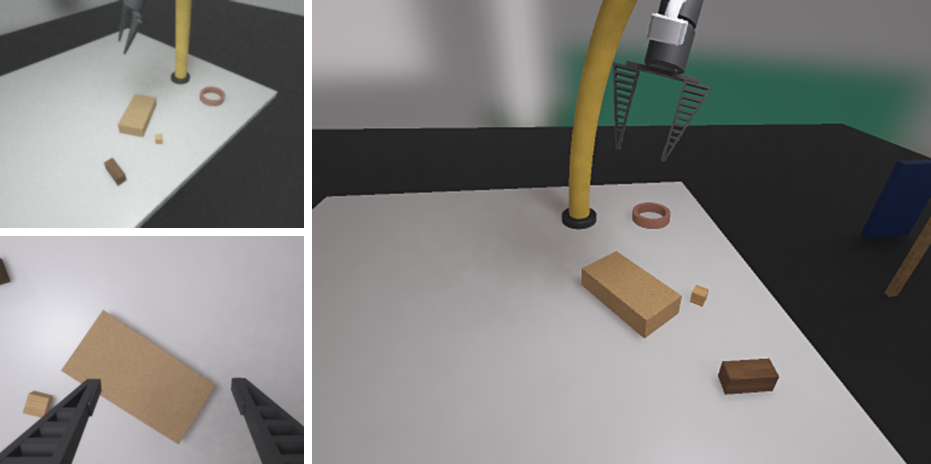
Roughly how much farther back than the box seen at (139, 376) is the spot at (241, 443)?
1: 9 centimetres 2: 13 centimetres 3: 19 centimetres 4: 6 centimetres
4

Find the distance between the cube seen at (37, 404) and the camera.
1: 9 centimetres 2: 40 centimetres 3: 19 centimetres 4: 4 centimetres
2

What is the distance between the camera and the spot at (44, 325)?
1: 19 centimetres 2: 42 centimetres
2

